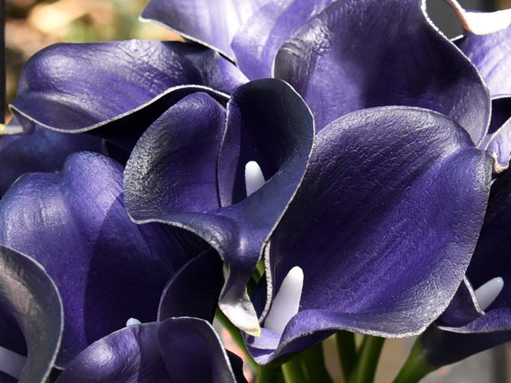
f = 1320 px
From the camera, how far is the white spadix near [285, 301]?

The depth is 39.7 cm.

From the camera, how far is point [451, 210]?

The depth is 39.6 cm.

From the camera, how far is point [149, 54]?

The depth is 45.5 cm.

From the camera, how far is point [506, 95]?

The depth is 45.7 cm.

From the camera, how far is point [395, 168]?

The depth is 40.4 cm.

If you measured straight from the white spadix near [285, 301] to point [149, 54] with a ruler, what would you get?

Around 11.4 cm, point to point.

